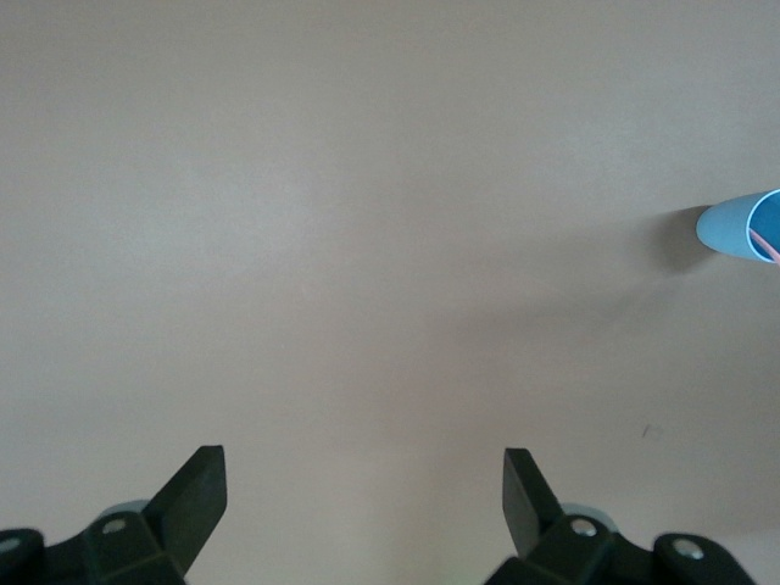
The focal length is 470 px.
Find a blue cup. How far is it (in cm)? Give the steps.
Position in the image: (724, 226)
Edge pixels: (737, 198), (737, 256)
Apparent size = 256 - 198 = 58 px
Physical size ≈ 6.5 cm
Depth = focal length × physical size / apparent size = 470 × 6.5 / 58 = 52.7 cm
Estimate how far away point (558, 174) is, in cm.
58.6
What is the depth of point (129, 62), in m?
0.569
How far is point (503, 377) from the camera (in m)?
0.626
